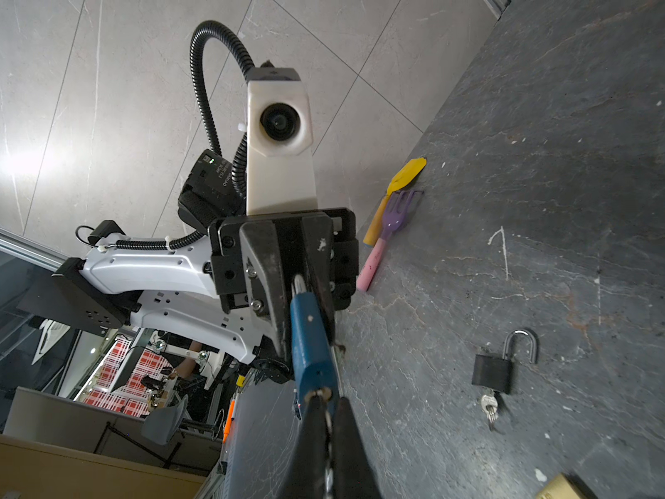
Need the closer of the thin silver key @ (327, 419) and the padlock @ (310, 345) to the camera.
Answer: The thin silver key.
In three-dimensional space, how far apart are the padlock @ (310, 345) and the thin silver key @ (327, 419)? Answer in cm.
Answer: Around 2.7 cm.
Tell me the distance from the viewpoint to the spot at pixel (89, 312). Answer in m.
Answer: Around 0.378 m.
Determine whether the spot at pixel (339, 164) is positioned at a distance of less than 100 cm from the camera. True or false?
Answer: True.
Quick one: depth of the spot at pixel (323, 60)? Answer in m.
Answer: Around 0.617 m.
